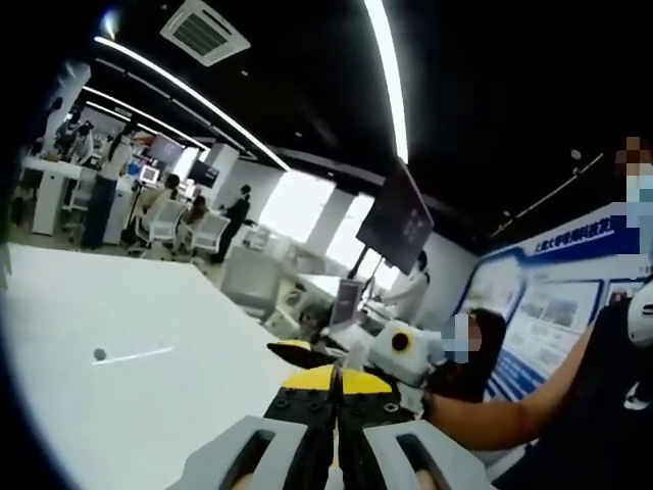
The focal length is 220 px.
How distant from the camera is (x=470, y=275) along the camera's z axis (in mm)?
3611

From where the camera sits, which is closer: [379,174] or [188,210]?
[188,210]

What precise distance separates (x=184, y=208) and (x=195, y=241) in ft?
1.492

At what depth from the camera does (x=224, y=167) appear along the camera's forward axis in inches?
192.96

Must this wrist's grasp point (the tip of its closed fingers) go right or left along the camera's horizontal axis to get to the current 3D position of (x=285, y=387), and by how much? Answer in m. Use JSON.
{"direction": "left", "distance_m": 0.021}

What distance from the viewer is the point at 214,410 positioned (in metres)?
0.350

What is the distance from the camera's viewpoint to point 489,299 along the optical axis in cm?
232.8

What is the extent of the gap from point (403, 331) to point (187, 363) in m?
0.554

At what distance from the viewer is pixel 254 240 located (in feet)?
13.212

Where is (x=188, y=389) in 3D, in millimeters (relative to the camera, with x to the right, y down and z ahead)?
(-356, 302, 356)

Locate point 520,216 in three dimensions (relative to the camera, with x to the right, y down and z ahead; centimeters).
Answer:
(252.5, -63.3, 211.9)

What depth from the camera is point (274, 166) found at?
203.26 inches

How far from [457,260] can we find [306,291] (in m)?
3.087

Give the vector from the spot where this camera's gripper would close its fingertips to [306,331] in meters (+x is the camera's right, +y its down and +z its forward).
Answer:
(-0.326, 0.678, 2.088)

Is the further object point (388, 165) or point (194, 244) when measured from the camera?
point (388, 165)

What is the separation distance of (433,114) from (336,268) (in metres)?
3.326

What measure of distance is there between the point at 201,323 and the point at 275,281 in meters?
0.883

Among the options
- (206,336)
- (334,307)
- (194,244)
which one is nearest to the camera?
(206,336)

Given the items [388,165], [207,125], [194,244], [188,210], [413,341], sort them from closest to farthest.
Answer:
1. [413,341]
2. [194,244]
3. [188,210]
4. [388,165]
5. [207,125]

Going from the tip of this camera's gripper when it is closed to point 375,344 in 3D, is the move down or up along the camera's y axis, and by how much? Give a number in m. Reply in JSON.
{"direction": "down", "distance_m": 0.050}

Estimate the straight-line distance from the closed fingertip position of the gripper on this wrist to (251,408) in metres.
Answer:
0.485

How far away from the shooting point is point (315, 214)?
4.761 meters

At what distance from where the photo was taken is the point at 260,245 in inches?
164.08

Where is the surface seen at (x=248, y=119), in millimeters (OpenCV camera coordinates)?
(-1771, -2844, 3337)

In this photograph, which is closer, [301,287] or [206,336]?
[206,336]

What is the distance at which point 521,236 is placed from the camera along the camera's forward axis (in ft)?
6.799

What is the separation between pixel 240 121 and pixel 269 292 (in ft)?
11.970
